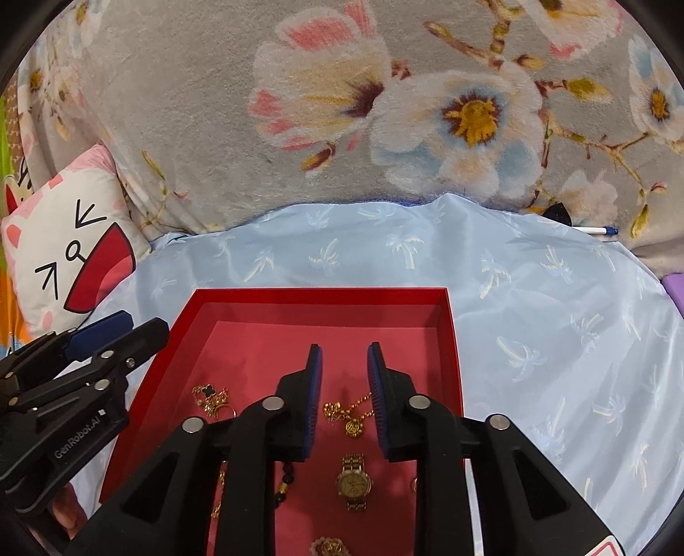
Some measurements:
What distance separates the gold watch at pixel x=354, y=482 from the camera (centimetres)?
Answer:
I'd estimate 13.3 centimetres.
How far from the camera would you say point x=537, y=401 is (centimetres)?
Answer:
Around 15.4 centimetres.
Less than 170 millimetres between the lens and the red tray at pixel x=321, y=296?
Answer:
Nope.
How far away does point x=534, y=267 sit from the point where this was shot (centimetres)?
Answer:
The depth is 22.5 centimetres.
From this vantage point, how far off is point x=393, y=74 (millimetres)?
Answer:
I'd estimate 206 millimetres.
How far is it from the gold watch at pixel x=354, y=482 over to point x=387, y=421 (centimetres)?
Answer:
I'd say 10.2 centimetres.
